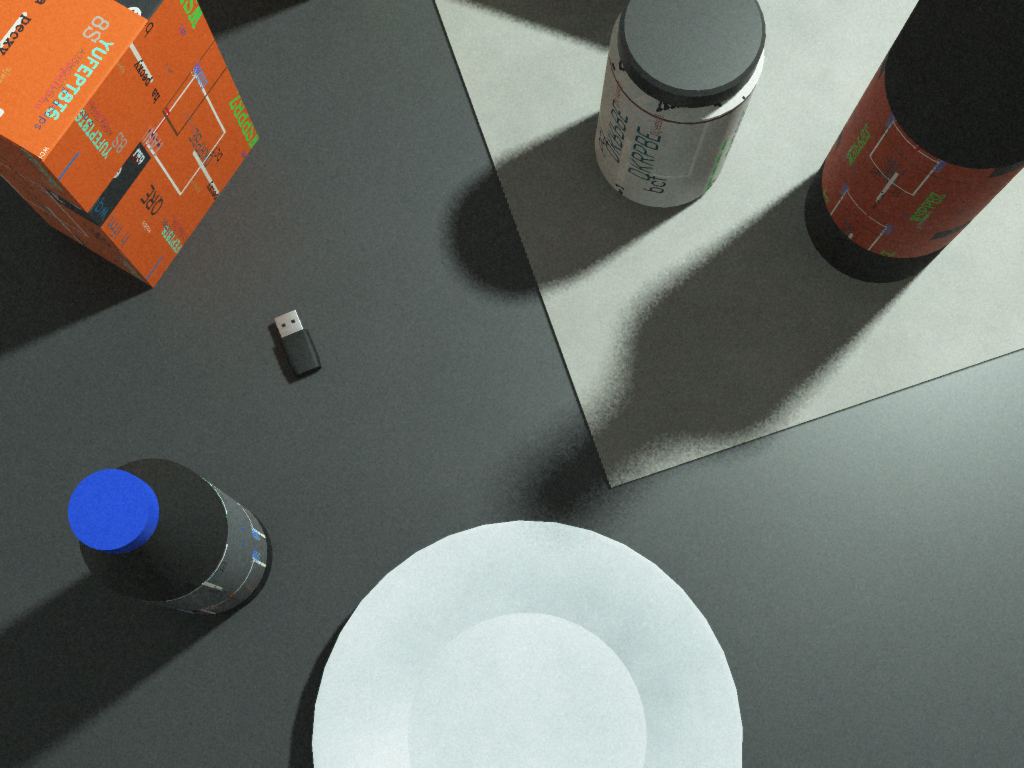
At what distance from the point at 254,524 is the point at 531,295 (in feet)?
0.609

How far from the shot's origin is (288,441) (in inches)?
25.67

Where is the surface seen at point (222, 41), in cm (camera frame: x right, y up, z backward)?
(-16.0, 18.9, -70.5)

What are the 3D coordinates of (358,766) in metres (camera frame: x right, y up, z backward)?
(-0.072, -0.180, -0.602)

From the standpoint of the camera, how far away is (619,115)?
0.601 metres

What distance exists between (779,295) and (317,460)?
0.834 ft

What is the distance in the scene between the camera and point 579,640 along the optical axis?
2.050 feet

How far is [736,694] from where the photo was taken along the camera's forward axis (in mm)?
604

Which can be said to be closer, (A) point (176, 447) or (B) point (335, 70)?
(A) point (176, 447)

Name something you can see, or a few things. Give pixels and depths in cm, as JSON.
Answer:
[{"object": "jar", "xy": [676, 95], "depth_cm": 55.6}, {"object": "plug", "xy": [297, 345], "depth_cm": 65.6}]

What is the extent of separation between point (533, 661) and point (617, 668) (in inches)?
1.61

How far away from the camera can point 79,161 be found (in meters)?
0.537

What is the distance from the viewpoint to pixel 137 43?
0.528m

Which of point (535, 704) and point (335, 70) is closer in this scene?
point (535, 704)

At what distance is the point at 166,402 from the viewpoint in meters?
0.657

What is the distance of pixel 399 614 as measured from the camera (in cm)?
61.8

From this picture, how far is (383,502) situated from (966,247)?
33.3cm
